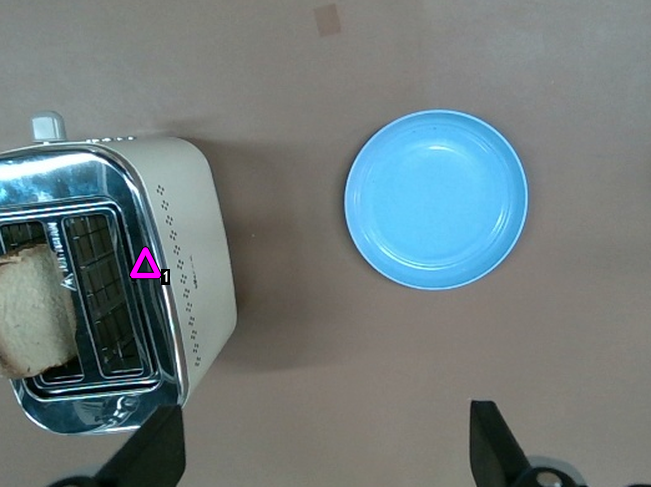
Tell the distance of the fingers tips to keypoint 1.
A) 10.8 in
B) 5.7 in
A

